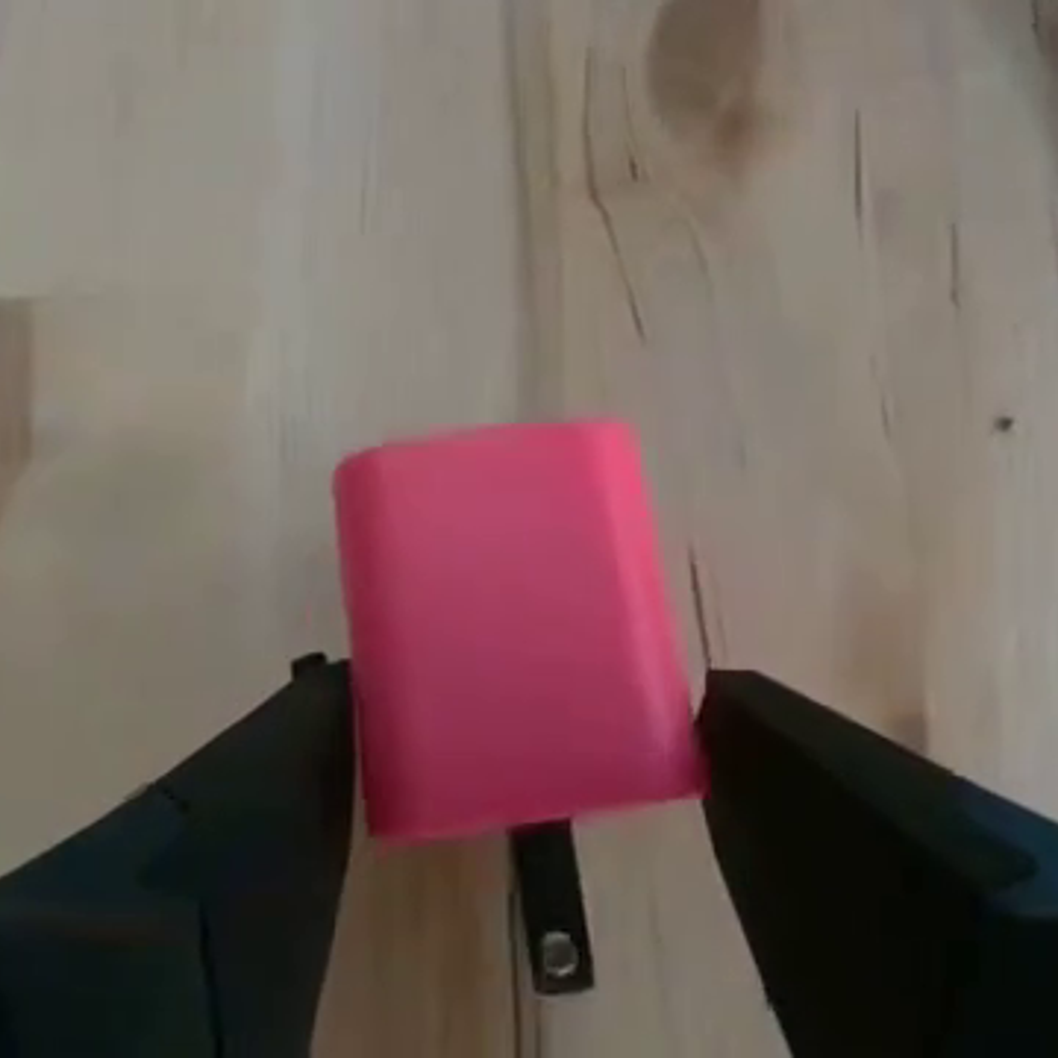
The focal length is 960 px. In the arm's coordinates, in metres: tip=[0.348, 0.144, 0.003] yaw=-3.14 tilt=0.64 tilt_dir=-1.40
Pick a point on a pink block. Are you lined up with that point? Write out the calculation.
Pink block: at (515, 627)
Going straight down, the gripper lands at: (537, 692)
Gap right in the image ≈ -0.002 m
Gap up in the image ≈ 0.005 m
Image right, in the arm's axes = (cos(yaw), sin(yaw)) = (cos(-3.14), sin(-3.14)) = (-1.000, -0.002)
Image up, in the arm's axes = (-sin(yaw), cos(yaw)) = (0.002, -1.000)
Move = gap right × image right + gap up × image up = -0.002 × (-1.000, -0.002) + 0.005 × (0.002, -1.000) = (0.002, -0.005) m
Goal = tip + move = (0.348, 0.144) + (0.002, -0.005) = (0.350, 0.139) m
Distance to move = √(0.002² + (-0.005)²) = 0.005 m
Lined up (within 0.02 m)? 0.005 < 0.02, so yes
